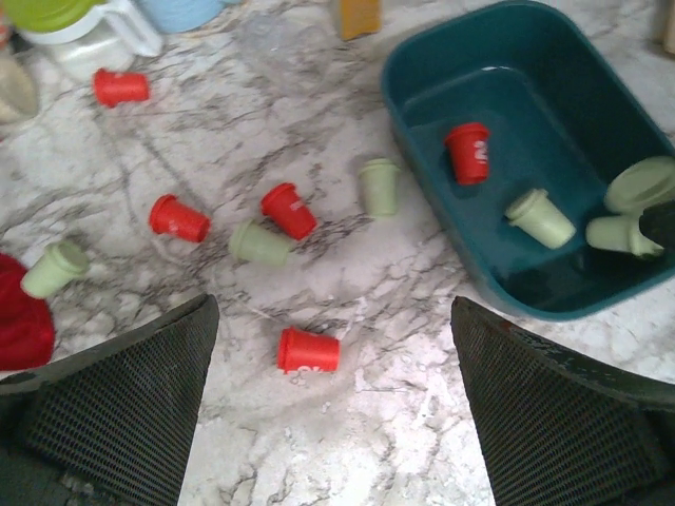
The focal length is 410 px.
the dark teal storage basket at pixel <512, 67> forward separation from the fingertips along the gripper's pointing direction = 291 mm.
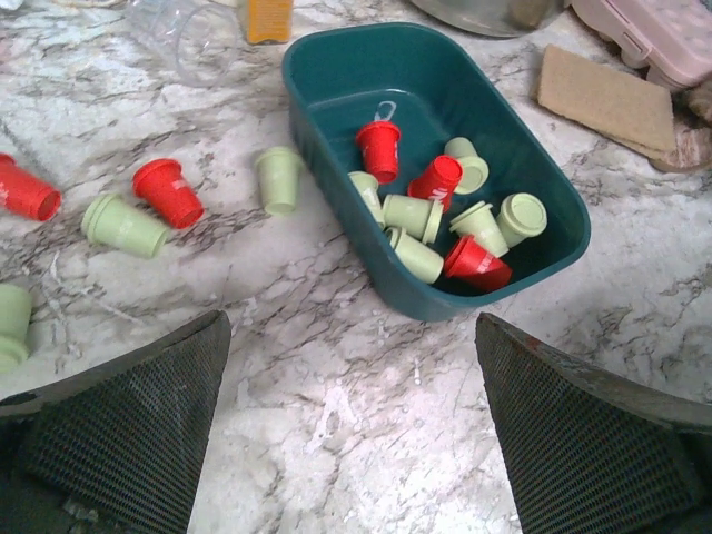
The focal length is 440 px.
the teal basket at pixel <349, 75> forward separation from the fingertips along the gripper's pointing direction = 290 mm.
